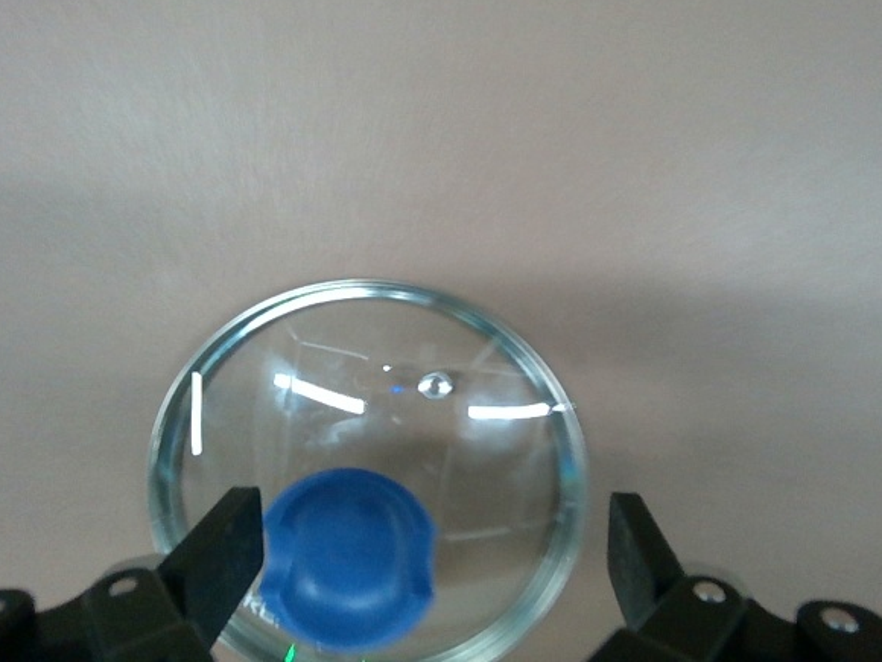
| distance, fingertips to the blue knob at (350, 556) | 4.3 centimeters |
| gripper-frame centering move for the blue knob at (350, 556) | 2.9 centimeters left; 2.2 centimeters down |
